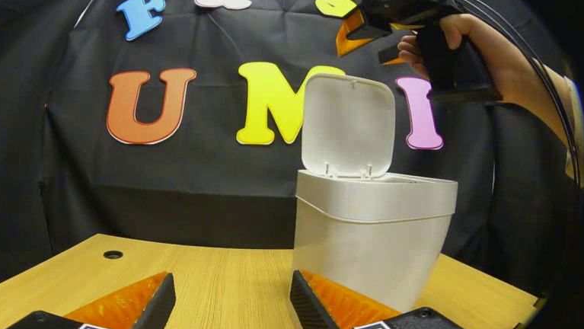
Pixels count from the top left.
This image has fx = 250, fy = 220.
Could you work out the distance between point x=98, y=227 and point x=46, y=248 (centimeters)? My estimate is 24.5 centimeters.
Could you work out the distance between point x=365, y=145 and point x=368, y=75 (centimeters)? My estimate is 49.9 centimeters.
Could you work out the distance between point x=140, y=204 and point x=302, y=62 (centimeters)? My estimate is 70.3 centimeters.
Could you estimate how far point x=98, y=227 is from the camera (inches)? 21.7 inches from the camera.
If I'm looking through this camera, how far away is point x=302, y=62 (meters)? Its depth is about 0.726 meters.
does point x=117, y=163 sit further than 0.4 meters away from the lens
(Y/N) Y
